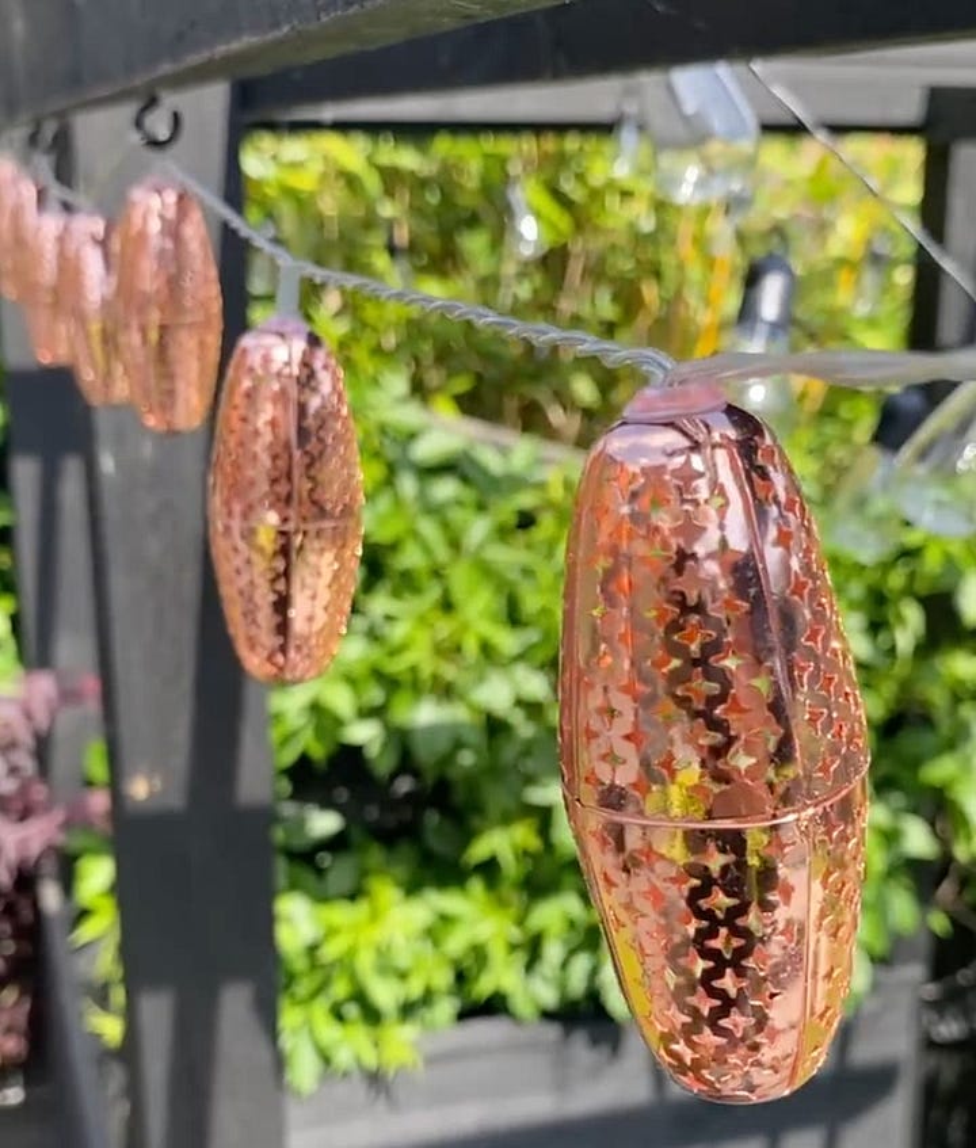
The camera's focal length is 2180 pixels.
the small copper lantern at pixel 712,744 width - 3.7 cm
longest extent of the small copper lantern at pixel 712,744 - 8.7 cm
